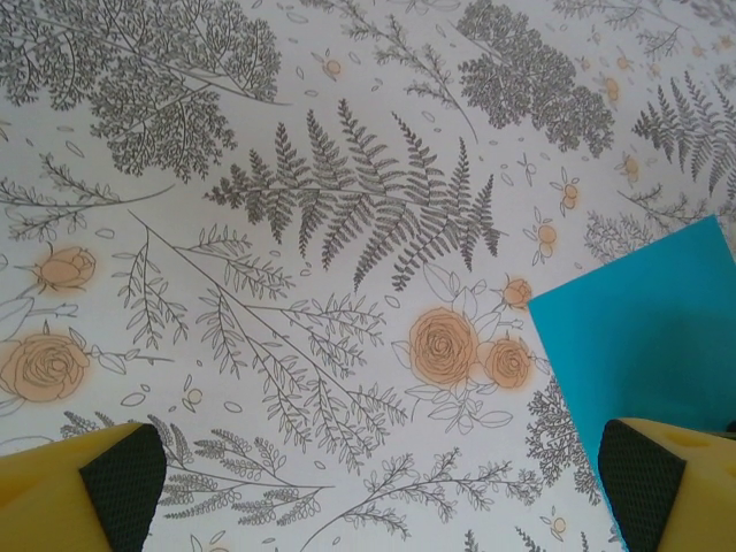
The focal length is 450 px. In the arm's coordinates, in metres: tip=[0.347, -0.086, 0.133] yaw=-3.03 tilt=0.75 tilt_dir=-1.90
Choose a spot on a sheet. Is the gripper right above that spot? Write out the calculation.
Sheet: pixel (650, 328)
Where the gripper would land: (283, 407)
Offset right in the picture ~ 0.234 m
Offset up in the picture ~ 0.039 m
Picture right, in the arm's axes = (cos(yaw), sin(yaw)) = (cos(-3.03), sin(-3.03)) = (-0.994, -0.111)
Picture up, in the arm's axes = (-sin(yaw), cos(yaw)) = (0.111, -0.994)
Move = offset right * picture right + offset up * picture up = 0.234 * (-0.994, -0.111) + 0.039 * (0.111, -0.994) = (-0.228, -0.065) m
New position = tip + move = (0.347, -0.086) + (-0.228, -0.065) = (0.119, -0.151) m
Length of the move = sqrt((-0.228)**2 + (-0.065)**2) = 0.237 m
Lined up (within 0.02 m)? 0.237 >= 0.02, so no
